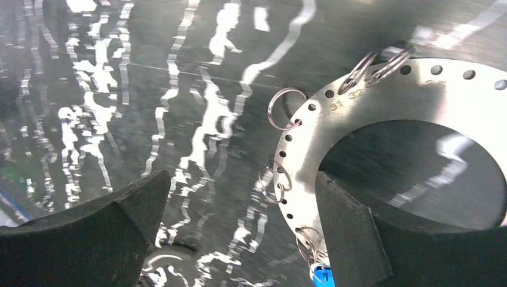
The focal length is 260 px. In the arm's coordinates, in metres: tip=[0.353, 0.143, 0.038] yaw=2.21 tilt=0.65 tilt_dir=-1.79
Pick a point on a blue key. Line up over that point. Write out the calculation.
Blue key: pixel (323, 272)
Spot straight below the gripper: (256, 161)
Offset right in the picture ~ 0.050 m
Offset up in the picture ~ -0.070 m
Picture right, in the arm's axes = (cos(yaw), sin(yaw)) = (cos(2.21), sin(2.21)) = (-0.597, 0.803)
Picture up, in the arm's axes = (-sin(yaw), cos(yaw)) = (-0.803, -0.597)
Move = offset right * picture right + offset up * picture up = 0.050 * (-0.597, 0.803) + (-0.070) * (-0.803, -0.597) = (0.026, 0.082) m
Goal = tip + move = (0.353, 0.143) + (0.026, 0.082) = (0.379, 0.225) m
Length of the move = sqrt(0.026**2 + 0.082**2) = 0.086 m
Lined up already (within 0.02 m)? 0.086 >= 0.02, so no
